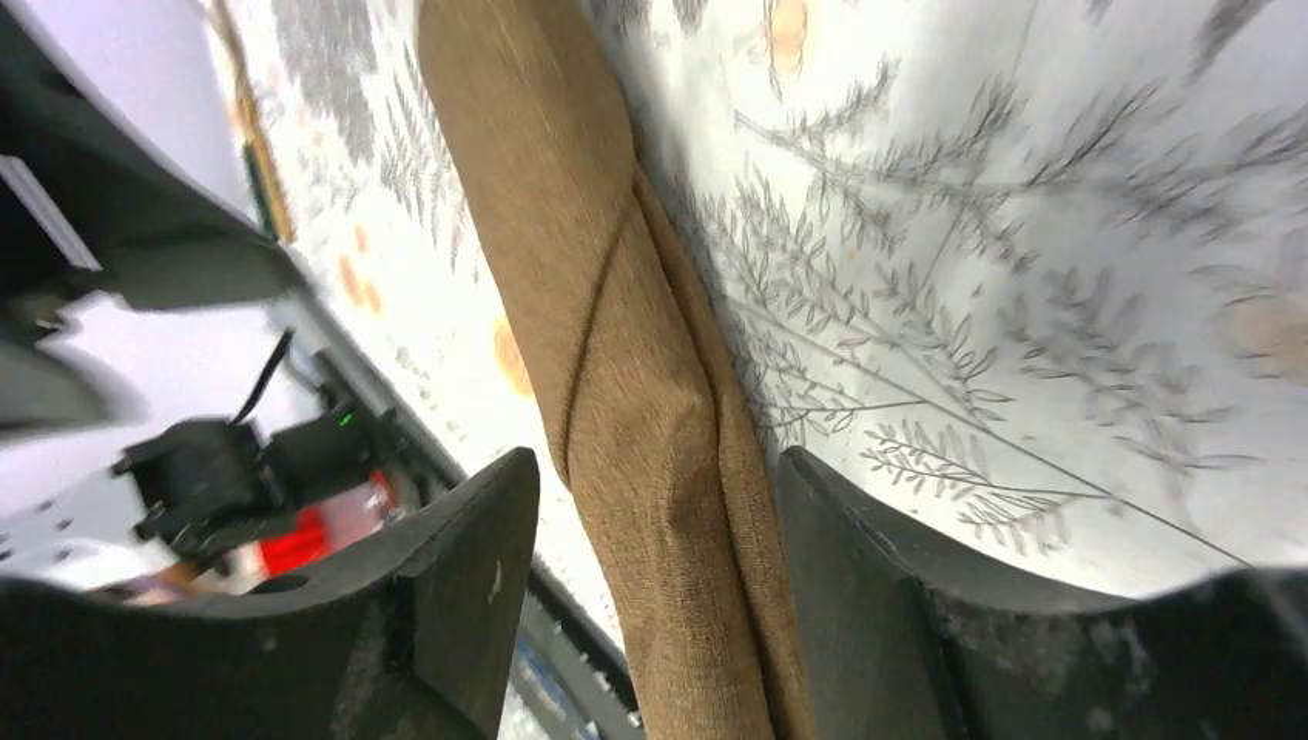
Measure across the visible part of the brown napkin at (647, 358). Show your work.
True span ~ 5.8 cm
Opposite edges: (536, 396), (719, 334)
Apparent span = sqrt((719 - 536)**2 + (396 - 334)**2) = 193 px
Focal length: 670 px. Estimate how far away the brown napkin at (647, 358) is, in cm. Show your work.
Distance from the camera = focal length * true span / apparent span = 670 * 5.8 / 193 = 20.1 cm
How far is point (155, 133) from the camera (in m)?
0.579
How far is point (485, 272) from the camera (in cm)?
29.3
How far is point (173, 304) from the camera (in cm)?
19.4
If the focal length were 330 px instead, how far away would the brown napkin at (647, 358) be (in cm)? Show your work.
Distance from the camera = focal length * true span / apparent span = 330 * 5.8 / 193 = 9.9 cm
